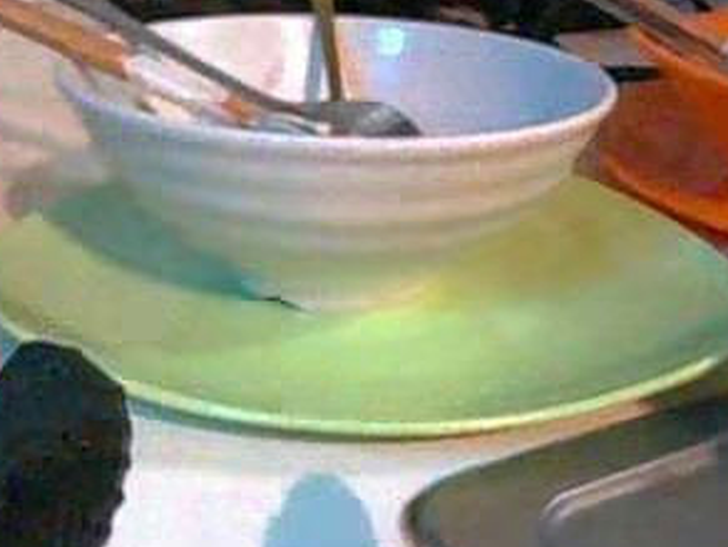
Q: Guess how far the surface at x=321, y=371 is from the lens. Tell me briefly.
A: 26.2 cm, roughly.
Q: Give me the depth of the surface at x=237, y=269. Tell me briefly.
A: Around 28.2 cm.
Q: Checking: how far is the surface at x=75, y=75 from my camera right now? Tell me briefly.
A: Roughly 28.3 cm.
Q: Not the pixel distance, the real one: how far is the surface at x=75, y=75 from the surface at x=93, y=538? Tell me briefly.
A: Roughly 21.7 cm in a straight line.
Q: Does the surface at x=11, y=426 fall at a range of less than 10 cm from the camera? True or false?
A: true
Q: Depth comparison between the surface at x=515, y=80 and the surface at x=93, y=538: which is farther? Answer in a sentence.
A: The surface at x=515, y=80 is the farther one.
